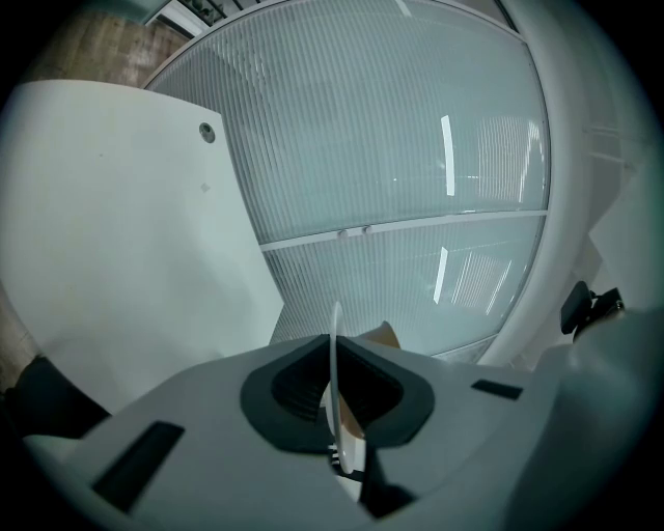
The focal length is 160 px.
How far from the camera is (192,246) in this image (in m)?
0.286

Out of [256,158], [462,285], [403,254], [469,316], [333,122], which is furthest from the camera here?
[469,316]

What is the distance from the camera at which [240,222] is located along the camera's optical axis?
1.544 feet

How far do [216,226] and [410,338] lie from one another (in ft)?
3.896

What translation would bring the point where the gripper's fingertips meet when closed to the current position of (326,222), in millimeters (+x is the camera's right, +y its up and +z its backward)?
(-33, 219, -500)

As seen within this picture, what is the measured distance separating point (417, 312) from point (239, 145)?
1186 millimetres

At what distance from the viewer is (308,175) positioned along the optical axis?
52.7cm

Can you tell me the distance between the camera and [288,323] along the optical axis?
2.869 feet

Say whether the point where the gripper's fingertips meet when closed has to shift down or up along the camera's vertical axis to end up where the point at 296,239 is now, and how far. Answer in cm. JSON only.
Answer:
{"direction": "up", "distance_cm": 15.4}

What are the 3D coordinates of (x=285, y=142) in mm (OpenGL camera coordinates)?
(-168, 437, -469)

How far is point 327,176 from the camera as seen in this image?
528 mm

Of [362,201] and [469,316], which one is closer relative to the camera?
[362,201]

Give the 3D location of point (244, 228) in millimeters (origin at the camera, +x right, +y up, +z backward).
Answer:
(-304, 122, -491)

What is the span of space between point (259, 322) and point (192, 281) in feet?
0.941

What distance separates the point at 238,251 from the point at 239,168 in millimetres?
347

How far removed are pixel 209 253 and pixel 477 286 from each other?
1.265 meters

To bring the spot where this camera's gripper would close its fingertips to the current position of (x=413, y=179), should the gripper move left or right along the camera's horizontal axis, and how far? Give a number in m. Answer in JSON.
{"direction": "right", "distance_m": 0.300}

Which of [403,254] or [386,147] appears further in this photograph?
[403,254]

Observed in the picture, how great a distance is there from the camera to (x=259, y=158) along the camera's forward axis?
492mm

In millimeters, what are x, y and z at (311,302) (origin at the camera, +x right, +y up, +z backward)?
(-109, -200, -796)

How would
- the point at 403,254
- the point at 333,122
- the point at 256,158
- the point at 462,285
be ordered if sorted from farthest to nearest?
the point at 462,285, the point at 403,254, the point at 256,158, the point at 333,122

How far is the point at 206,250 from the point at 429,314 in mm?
1084

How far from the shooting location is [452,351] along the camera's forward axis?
1.045 m

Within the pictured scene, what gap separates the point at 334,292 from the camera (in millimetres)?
767

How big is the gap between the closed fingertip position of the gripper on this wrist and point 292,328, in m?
0.893

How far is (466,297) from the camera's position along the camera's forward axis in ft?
2.555

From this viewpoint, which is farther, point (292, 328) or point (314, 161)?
point (292, 328)
